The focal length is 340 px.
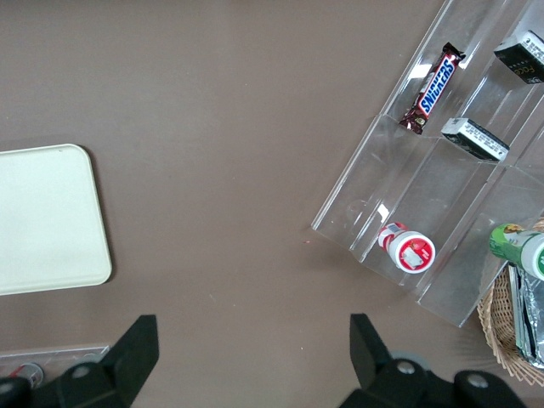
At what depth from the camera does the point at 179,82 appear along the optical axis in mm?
587

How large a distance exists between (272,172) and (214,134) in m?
0.123

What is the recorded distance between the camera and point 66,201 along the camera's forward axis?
61.8 centimetres

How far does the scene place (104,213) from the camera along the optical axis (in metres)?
0.622

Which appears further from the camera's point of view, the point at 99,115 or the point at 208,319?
the point at 208,319

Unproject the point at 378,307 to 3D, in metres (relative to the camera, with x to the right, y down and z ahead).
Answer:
(0.193, 0.202, 0.645)

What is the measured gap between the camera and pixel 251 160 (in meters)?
0.607

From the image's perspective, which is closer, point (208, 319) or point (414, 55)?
point (414, 55)

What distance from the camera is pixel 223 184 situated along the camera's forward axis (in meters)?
0.613

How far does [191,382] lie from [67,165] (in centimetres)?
47.1

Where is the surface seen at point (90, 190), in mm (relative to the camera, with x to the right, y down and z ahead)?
(-338, -19, 613)

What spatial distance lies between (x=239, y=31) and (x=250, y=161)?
0.220 metres

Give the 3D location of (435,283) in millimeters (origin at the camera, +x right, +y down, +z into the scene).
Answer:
(265, 137, 567)

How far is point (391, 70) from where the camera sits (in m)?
0.585

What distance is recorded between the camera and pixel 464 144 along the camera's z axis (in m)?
0.459

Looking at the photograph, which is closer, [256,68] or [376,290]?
[256,68]

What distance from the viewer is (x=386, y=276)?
61.7cm

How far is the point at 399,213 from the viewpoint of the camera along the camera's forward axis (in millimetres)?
607

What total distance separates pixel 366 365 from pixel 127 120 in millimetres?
601

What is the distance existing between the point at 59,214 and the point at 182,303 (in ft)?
0.914

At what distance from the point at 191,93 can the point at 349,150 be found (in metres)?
0.296
